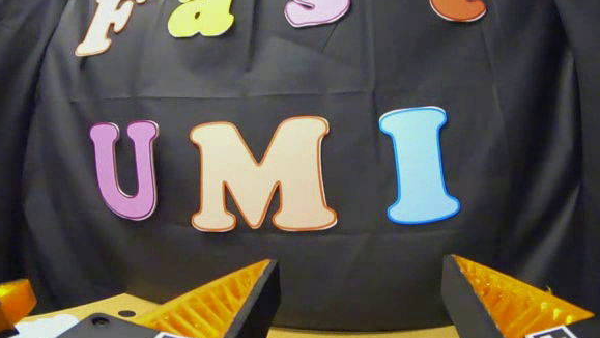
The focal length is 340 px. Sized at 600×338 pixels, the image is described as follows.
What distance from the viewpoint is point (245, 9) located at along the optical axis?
0.868 m

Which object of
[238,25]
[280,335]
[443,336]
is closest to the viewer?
[443,336]

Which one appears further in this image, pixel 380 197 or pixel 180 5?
pixel 180 5

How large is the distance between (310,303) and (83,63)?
3.654 feet

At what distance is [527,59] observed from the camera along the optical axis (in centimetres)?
69.4

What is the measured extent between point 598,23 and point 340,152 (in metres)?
0.823

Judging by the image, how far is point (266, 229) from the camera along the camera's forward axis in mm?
792

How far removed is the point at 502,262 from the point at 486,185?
238 mm

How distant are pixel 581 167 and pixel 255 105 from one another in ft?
3.002

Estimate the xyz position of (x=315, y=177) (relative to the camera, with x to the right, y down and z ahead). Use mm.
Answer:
(36, 24, 779)

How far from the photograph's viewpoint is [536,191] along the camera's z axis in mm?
691

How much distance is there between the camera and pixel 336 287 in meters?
0.759

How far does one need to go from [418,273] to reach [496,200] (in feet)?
0.894

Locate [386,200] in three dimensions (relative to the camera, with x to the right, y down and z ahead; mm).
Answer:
(195, 86, 746)

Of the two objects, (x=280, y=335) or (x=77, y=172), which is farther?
(x=77, y=172)

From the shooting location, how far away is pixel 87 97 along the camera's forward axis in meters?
0.920

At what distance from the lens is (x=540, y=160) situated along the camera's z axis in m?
0.696

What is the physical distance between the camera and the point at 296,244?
777mm

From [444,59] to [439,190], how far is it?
1.255 ft

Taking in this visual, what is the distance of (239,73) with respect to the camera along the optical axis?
849 mm

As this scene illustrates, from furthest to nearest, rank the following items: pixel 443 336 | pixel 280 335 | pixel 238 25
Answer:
pixel 238 25 → pixel 280 335 → pixel 443 336

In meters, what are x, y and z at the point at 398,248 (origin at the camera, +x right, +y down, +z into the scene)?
(0.219, 0.215, 0.731)

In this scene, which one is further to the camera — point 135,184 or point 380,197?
point 135,184
